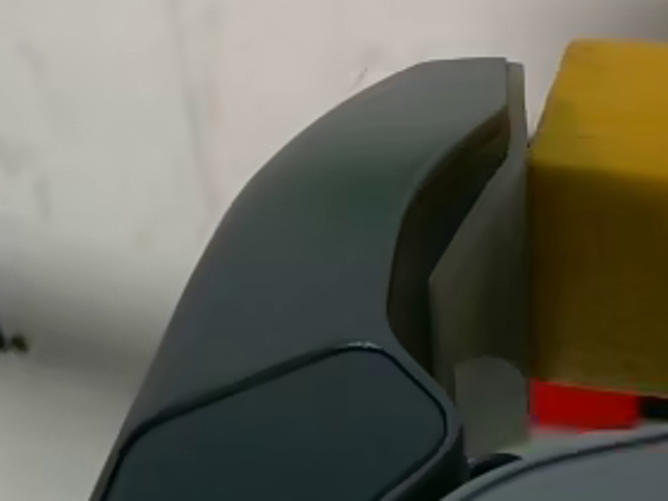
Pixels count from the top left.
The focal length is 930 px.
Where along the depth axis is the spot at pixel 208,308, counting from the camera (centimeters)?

8.6 centimetres

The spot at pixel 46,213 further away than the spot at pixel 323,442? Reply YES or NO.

YES

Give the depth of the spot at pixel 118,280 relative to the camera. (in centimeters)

33.8 centimetres

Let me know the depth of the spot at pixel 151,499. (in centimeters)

7.1 centimetres

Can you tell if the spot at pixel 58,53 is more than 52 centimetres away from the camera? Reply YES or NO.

NO

